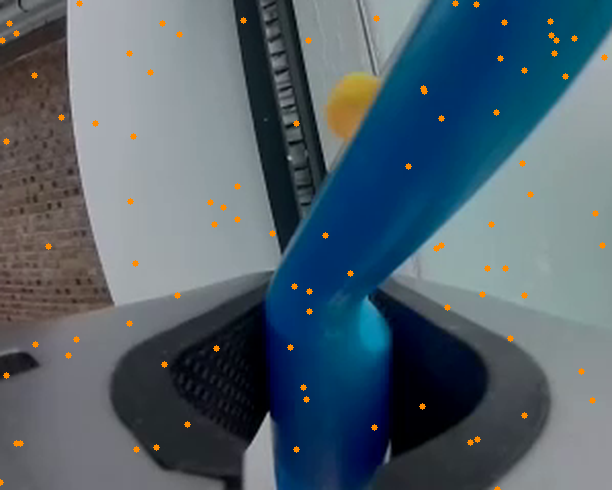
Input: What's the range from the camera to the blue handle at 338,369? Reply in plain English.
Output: Looking through the camera, the blue handle at 338,369 is about 0.092 m away.
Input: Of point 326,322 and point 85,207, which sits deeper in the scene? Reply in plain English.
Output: Between point 326,322 and point 85,207, the more distant from the lens is point 85,207.
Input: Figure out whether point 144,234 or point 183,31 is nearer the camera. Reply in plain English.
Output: Between point 183,31 and point 144,234, the one more in the foreground is point 183,31.
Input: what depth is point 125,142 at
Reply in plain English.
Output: The range from the camera to point 125,142 is 0.318 m.
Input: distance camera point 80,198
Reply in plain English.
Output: The distance between the camera and point 80,198 comes out to 1.535 m.
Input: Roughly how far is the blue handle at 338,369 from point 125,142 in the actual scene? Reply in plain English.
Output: The distance of the blue handle at 338,369 from point 125,142 is about 0.340 m.
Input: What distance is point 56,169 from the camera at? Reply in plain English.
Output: The distance between the lens and point 56,169 is 1.494 m.
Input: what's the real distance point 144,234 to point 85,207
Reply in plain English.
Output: The straight-line distance between point 144,234 and point 85,207 is 1.570 m.
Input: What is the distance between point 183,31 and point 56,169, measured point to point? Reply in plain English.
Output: distance from point 183,31 to point 56,169 is roughly 1.754 m
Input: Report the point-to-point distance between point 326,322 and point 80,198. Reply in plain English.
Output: The distance of point 326,322 from point 80,198 is about 1.904 m.
